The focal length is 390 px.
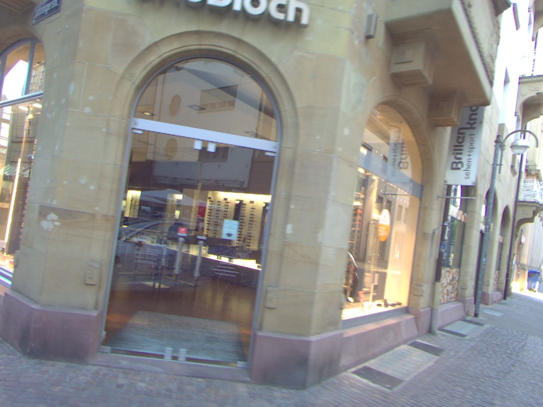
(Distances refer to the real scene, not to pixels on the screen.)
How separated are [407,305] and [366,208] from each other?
210cm

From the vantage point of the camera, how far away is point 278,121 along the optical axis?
4.00 metres

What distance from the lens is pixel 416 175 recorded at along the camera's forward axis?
721 centimetres

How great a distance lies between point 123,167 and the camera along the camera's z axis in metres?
3.72

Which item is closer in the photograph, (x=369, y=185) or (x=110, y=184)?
(x=110, y=184)

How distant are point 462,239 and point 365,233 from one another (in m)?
5.65

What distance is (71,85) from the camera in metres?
3.53

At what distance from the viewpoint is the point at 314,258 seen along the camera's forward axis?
3788mm

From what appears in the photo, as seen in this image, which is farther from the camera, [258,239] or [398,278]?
[258,239]

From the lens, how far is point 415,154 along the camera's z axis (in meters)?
7.16

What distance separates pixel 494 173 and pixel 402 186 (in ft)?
19.4

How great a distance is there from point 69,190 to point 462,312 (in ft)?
31.5

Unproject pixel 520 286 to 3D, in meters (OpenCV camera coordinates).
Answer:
(15.27, 4.93, 24.18)

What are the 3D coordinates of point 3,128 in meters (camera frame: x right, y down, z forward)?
(-4.49, -1.21, 6.34)

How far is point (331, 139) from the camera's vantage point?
12.7 ft

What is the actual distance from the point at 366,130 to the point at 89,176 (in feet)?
9.70

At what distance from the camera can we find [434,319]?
7.24 m

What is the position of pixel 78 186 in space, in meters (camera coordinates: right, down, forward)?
(-1.78, -0.15, 3.48)

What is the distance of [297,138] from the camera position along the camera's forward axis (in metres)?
3.84

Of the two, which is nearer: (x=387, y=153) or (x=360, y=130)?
(x=360, y=130)

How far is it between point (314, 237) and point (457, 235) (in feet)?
26.4

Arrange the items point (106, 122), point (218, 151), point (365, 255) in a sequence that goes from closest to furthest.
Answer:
point (106, 122), point (218, 151), point (365, 255)

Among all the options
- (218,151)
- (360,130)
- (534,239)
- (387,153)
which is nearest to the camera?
(218,151)
